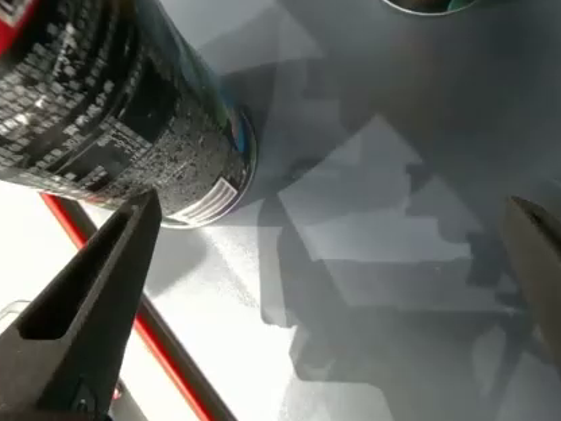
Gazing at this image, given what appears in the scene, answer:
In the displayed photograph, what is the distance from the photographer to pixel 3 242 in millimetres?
232

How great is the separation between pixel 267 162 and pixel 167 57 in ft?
0.353

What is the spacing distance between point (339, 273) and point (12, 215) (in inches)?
6.71

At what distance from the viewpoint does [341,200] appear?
215 mm

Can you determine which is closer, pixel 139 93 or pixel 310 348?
pixel 139 93

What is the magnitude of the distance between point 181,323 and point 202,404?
3.8 cm

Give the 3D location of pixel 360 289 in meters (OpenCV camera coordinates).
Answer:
(0.038, 0.038, 0.207)

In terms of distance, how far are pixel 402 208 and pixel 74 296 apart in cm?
15.9

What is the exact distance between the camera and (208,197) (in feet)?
0.600

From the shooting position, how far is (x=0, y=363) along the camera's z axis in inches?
2.87

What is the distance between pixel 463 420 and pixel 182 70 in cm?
18.6

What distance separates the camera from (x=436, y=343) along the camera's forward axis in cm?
19.9

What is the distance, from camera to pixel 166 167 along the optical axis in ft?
0.463

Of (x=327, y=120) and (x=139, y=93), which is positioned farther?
(x=327, y=120)

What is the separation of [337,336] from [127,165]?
127 mm

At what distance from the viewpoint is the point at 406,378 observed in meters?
0.198

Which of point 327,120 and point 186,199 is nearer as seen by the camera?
point 186,199

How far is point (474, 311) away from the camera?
0.658 feet

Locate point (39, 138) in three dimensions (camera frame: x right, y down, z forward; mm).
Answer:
(-50, -15, 95)

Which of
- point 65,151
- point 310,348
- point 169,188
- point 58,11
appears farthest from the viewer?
point 310,348

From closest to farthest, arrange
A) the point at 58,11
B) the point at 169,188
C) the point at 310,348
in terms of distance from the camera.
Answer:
the point at 58,11, the point at 169,188, the point at 310,348

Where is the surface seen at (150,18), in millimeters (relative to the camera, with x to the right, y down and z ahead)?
(-31, -46, 109)

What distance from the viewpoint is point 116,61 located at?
0.321 ft
